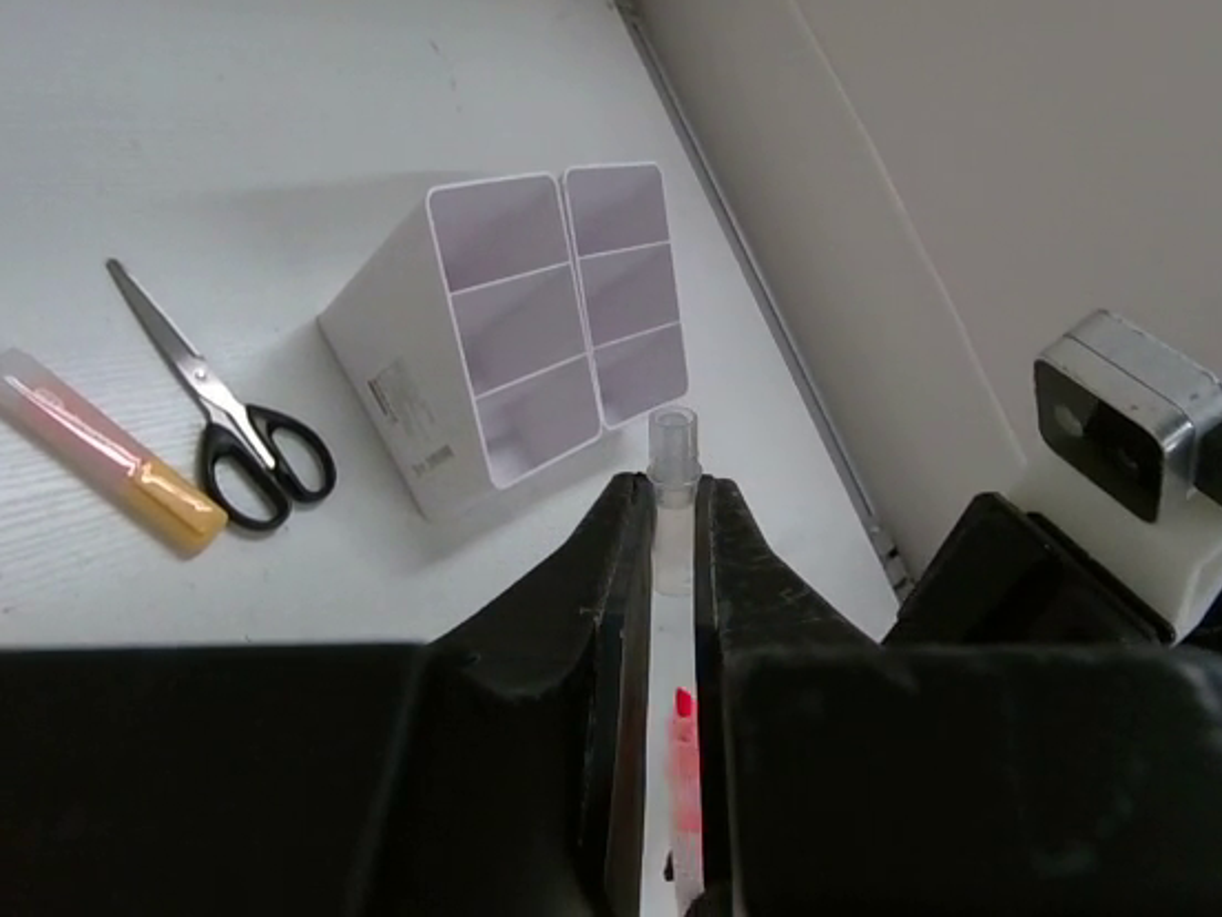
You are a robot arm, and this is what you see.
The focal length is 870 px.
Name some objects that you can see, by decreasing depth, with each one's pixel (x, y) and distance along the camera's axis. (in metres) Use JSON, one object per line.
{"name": "white pen holder", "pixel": [503, 326], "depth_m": 0.539}
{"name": "black-handled scissors", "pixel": [242, 435], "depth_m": 0.440}
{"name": "orange glue tube", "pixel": [36, 399], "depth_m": 0.381}

